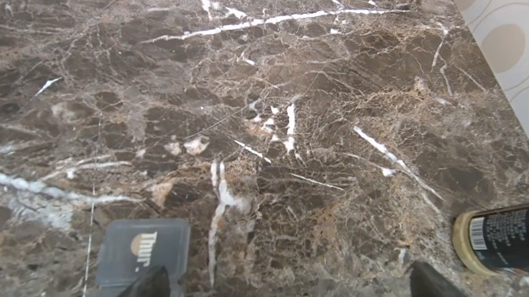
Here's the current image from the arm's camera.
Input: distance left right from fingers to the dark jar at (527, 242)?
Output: 5 inches right
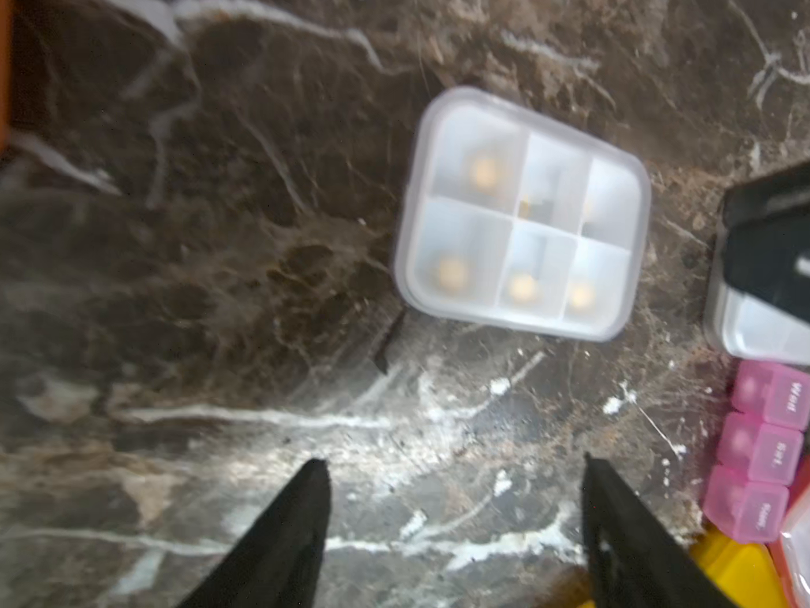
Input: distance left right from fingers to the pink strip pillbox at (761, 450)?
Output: 6 inches right
